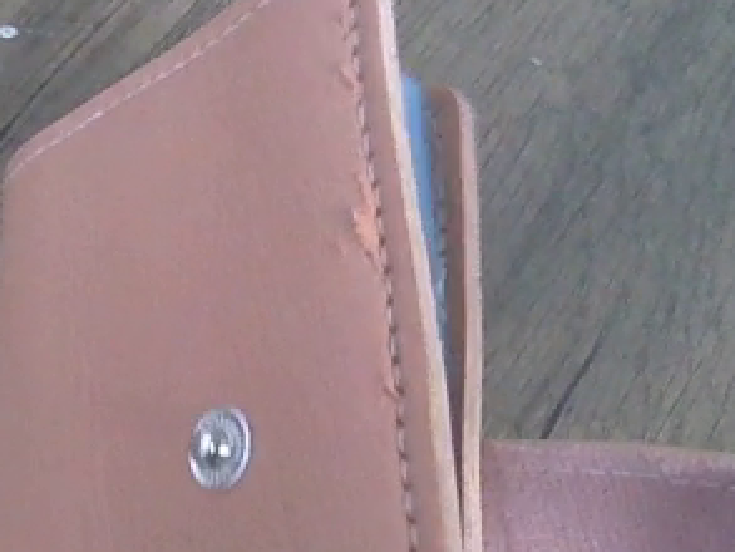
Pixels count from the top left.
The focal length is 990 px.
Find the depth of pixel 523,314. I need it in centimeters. 18.2 cm
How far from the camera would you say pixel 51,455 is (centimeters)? 12.0 cm
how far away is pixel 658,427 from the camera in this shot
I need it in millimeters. 183 mm
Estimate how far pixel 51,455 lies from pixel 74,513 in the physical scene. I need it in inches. 0.4 in
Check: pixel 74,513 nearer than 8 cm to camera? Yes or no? no
